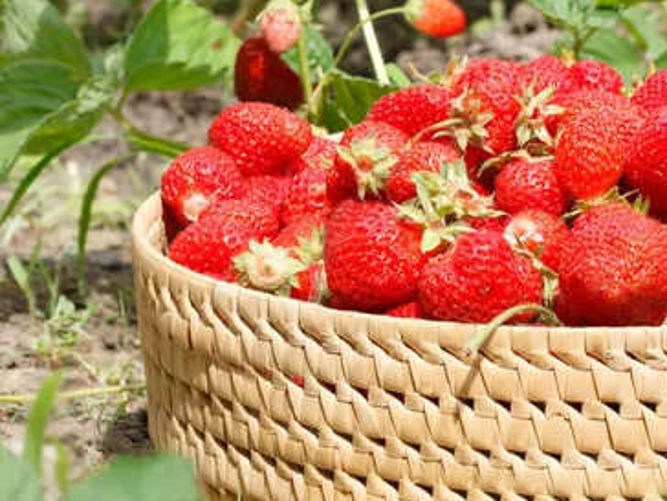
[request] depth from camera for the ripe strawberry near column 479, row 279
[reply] 636 mm.
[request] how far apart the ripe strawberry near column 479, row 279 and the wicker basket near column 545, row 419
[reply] 42 mm.
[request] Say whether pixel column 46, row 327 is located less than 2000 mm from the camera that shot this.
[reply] Yes.
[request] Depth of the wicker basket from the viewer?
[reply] 628 mm.
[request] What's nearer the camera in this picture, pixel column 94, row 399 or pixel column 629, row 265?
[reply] Pixel column 629, row 265.
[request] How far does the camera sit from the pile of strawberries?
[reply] 689 mm.
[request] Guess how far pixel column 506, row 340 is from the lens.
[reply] 623 mm.
